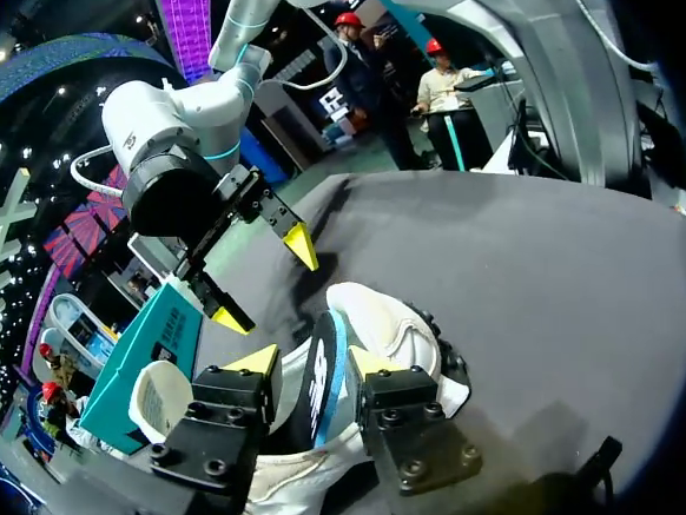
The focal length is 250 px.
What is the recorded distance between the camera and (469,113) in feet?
4.607

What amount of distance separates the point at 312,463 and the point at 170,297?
23.43 inches

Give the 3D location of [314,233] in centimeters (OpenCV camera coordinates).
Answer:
(-6.5, -5.3, 55.7)

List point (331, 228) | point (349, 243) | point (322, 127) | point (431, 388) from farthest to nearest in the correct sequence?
point (322, 127) > point (331, 228) > point (349, 243) > point (431, 388)

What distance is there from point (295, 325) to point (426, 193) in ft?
0.966

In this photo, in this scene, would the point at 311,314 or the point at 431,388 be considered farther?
the point at 311,314

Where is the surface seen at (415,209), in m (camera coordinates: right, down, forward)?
(0.116, -0.076, 0.381)

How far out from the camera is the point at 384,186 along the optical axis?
51.4cm

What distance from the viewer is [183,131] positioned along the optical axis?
0.648ft

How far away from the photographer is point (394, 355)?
0.114 m

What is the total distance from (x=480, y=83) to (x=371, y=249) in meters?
0.994

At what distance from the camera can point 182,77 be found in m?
3.621

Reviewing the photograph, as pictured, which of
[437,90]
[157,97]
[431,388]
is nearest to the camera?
[431,388]

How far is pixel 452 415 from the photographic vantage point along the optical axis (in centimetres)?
13.9

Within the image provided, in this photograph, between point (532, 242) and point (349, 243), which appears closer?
point (532, 242)

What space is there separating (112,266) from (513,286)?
283.28 inches

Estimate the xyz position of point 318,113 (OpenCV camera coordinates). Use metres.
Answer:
(-0.511, -3.342, 5.100)

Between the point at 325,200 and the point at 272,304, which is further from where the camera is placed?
the point at 325,200

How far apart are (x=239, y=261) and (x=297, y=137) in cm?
534.3

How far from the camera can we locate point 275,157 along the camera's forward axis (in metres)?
5.513

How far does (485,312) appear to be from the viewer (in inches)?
7.47

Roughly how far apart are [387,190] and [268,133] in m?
5.811

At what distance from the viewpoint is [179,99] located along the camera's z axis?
24.0 centimetres
